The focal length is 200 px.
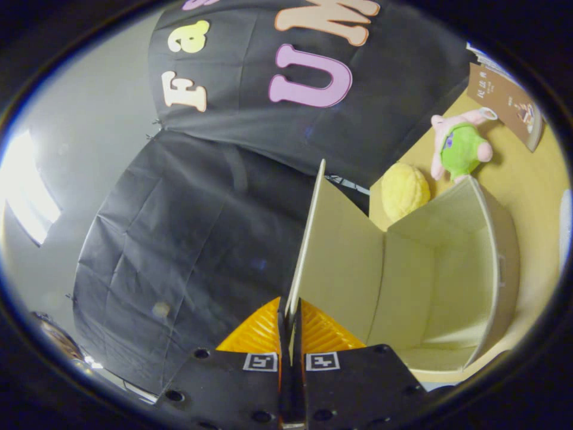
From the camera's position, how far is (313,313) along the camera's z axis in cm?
10.9

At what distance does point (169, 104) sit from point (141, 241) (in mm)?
886

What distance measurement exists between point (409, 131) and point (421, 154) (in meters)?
0.148

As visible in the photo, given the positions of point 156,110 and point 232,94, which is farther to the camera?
point 156,110

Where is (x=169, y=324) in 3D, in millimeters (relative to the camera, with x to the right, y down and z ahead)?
(-470, 488, 551)

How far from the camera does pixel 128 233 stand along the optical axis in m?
0.672

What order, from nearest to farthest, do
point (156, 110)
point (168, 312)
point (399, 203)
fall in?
point (399, 203) → point (168, 312) → point (156, 110)

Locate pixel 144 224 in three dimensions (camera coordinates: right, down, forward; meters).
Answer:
(-0.633, 0.039, 0.708)

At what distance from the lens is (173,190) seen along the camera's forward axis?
80.0cm

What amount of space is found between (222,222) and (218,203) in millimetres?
100

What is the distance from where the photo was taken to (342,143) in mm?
773

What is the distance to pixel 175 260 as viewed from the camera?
0.675 metres

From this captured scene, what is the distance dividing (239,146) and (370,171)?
2.226 feet

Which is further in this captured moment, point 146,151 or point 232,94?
point 146,151

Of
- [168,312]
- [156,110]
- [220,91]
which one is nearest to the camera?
[168,312]

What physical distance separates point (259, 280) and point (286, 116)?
78.3 cm

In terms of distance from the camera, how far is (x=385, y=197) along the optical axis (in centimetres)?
52.7

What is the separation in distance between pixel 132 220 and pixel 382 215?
1.082 m

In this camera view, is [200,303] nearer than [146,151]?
Yes

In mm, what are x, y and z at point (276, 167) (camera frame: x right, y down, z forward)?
(-52, -269, 940)

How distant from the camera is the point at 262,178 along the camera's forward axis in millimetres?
900

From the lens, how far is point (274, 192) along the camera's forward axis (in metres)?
0.879

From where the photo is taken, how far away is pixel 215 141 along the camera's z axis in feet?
3.150
